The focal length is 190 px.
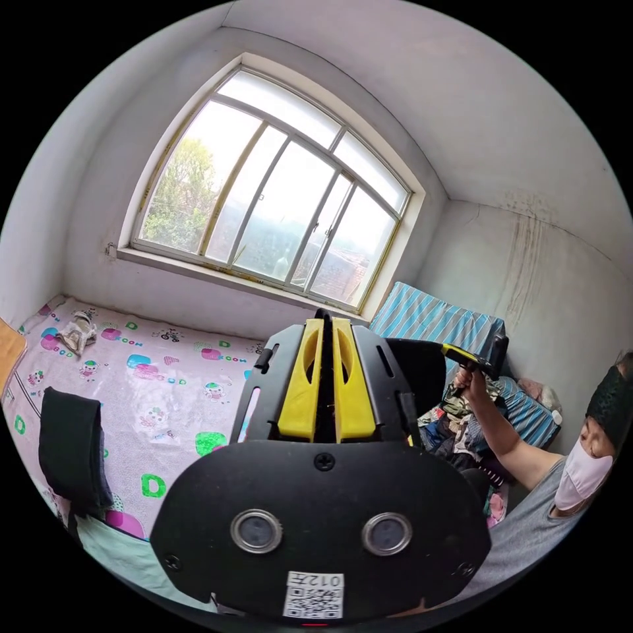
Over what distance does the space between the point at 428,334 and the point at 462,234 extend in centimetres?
183.1

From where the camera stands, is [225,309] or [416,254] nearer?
[225,309]

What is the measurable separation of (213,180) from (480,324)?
2.540 metres

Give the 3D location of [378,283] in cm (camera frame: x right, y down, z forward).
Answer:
(80.0, -49.9, 236.4)

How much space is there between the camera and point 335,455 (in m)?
0.049

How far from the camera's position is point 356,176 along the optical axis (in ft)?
5.322

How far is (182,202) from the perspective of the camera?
3.350 ft

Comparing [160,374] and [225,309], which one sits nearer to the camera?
[160,374]

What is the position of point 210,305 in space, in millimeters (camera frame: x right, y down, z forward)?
(-827, -122, 1283)

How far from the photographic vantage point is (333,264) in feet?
6.720

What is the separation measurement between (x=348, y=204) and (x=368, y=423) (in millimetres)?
2165

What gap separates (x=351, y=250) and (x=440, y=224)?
1.749m

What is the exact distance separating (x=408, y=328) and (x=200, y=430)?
1.935 metres

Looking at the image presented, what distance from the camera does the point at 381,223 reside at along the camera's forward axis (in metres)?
2.130

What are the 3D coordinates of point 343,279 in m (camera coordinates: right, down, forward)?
(0.300, -0.503, 2.209)

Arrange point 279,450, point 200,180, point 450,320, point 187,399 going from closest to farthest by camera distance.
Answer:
point 279,450
point 187,399
point 200,180
point 450,320

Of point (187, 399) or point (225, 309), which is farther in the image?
point (225, 309)

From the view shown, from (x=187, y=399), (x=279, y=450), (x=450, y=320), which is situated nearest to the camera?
(x=279, y=450)

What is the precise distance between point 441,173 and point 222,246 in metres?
3.004

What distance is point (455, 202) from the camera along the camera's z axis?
2.188 m

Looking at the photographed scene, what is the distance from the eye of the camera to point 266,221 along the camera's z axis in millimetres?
1461

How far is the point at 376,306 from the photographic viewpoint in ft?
7.610

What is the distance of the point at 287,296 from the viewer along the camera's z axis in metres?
1.635
